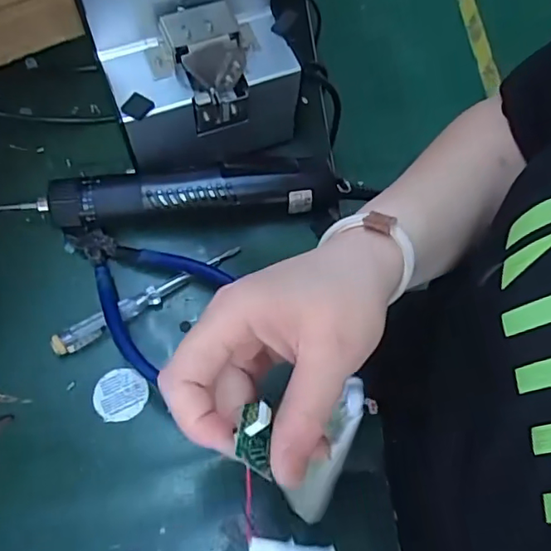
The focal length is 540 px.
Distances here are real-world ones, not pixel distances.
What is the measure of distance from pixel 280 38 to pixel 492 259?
20.6 cm

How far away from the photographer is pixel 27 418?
0.34 m

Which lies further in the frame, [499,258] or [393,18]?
[393,18]

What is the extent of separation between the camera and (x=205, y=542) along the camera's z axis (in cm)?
32.0

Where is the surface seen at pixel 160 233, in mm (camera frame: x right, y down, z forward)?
(-84, -31, 392)

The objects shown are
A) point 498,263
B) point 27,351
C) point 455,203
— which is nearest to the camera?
point 498,263

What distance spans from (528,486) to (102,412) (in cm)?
24.5

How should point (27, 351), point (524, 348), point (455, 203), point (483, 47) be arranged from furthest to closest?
1. point (483, 47)
2. point (27, 351)
3. point (455, 203)
4. point (524, 348)

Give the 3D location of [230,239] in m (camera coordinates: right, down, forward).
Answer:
(-0.034, -0.027, 0.400)

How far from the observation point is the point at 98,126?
42.4 cm

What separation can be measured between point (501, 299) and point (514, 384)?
0.130ft

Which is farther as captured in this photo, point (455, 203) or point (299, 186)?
point (299, 186)

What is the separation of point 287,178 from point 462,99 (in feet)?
4.99

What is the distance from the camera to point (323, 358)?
232 millimetres

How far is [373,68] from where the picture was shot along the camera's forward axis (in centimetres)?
160.3

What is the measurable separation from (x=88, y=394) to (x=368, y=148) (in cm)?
143.0

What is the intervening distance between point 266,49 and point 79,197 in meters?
0.16

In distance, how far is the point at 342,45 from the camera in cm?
154.0

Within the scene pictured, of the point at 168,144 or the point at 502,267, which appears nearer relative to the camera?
the point at 502,267

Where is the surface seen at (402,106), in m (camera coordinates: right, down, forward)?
(0.388, -0.515, 1.648)

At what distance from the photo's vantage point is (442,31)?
1640mm

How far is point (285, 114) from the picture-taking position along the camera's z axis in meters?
0.40

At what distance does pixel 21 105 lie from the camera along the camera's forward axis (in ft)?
1.37
